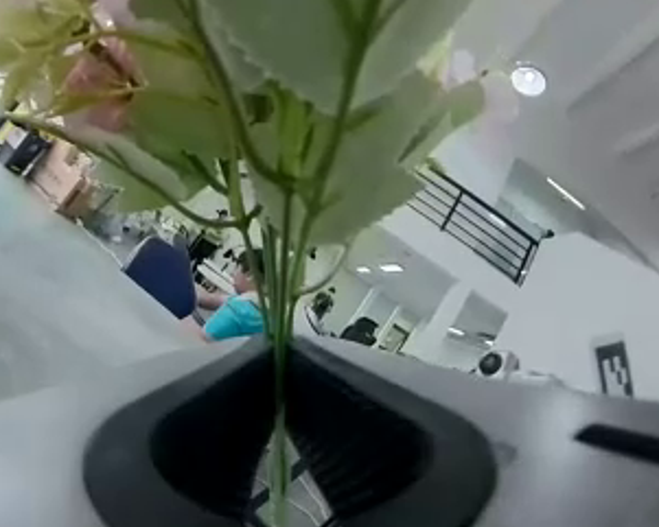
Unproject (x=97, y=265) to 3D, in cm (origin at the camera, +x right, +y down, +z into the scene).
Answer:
(-66.5, 3.8, 83.4)

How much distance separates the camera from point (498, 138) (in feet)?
17.868

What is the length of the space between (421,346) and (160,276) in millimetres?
4387

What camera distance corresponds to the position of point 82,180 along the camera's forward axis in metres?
2.930

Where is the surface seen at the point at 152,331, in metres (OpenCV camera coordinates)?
(-0.425, 0.184, 0.759)

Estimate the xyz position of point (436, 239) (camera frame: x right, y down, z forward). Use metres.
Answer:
(1.625, -0.326, 5.040)

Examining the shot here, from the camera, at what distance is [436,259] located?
5033mm

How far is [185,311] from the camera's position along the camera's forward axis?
1444mm

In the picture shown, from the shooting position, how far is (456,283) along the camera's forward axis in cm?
510.1

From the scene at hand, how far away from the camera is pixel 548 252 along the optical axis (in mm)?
4907

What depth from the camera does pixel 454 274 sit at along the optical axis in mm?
5054

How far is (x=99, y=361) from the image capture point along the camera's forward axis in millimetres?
488

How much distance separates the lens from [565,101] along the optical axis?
5342mm

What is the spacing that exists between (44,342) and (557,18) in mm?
6709
